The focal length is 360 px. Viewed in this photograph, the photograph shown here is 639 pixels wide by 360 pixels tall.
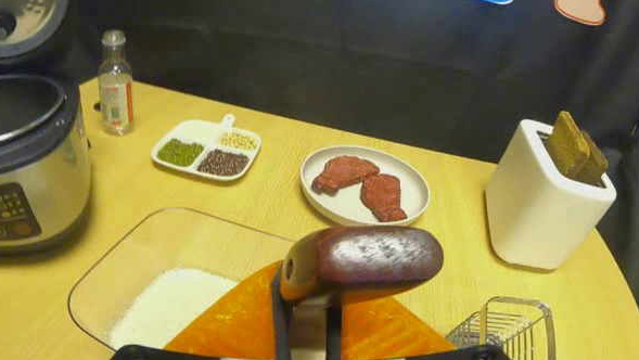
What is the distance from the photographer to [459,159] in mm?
674

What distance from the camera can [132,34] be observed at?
68.7 cm

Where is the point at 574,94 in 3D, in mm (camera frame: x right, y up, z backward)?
(611, 193, -649)

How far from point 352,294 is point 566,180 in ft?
1.241

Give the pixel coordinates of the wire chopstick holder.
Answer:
(510, 334)

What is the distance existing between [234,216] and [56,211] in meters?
0.225

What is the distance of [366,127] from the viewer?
76.7cm

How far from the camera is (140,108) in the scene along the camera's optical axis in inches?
24.84

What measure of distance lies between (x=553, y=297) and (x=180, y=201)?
1.710ft

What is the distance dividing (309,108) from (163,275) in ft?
1.814

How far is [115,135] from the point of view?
52.9 centimetres

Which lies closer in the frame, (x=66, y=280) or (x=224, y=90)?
(x=66, y=280)

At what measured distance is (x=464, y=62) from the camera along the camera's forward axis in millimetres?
649

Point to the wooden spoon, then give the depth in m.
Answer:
(362, 260), 0.077 m

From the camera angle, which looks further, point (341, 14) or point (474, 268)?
point (341, 14)

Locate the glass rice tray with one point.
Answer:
(165, 285)

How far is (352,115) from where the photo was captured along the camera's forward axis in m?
0.754

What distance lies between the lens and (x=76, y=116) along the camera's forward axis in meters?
0.299

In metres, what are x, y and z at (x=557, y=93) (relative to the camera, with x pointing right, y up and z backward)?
(0.557, 0.196, -0.656)

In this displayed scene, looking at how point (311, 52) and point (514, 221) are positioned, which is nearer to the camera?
point (514, 221)
